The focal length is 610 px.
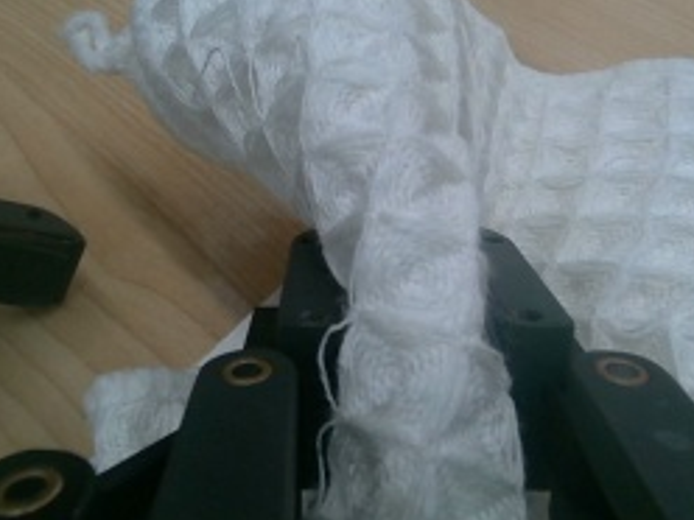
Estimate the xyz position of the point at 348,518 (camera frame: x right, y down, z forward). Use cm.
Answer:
(0.0, 2.9, 7.0)

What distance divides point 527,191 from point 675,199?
0.025 metres

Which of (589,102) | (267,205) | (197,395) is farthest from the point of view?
(267,205)

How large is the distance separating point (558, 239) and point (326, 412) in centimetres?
5.5

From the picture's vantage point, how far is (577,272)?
0.100 metres

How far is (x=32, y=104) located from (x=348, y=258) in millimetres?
151

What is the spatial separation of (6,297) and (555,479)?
119 millimetres

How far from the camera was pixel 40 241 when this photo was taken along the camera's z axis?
0.422ft

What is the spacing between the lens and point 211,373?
0.230ft

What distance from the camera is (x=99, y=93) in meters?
0.184

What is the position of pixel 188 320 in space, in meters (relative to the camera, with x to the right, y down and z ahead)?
(-0.036, 0.014, 0.139)

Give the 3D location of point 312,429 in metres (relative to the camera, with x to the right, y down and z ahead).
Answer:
(-0.004, 0.020, 0.074)

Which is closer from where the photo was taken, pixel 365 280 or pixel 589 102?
pixel 365 280

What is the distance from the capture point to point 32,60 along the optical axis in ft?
0.647

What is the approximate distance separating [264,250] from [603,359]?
0.295ft

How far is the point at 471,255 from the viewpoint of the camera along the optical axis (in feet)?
0.252

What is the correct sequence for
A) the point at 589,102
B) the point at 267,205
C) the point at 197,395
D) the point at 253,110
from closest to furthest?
the point at 197,395, the point at 253,110, the point at 589,102, the point at 267,205

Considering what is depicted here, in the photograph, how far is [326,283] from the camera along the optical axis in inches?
3.33

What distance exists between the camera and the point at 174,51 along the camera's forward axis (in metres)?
0.090

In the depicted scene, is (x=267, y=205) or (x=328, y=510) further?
(x=267, y=205)

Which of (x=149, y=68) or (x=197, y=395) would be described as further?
(x=149, y=68)

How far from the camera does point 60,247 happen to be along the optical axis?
0.429 feet
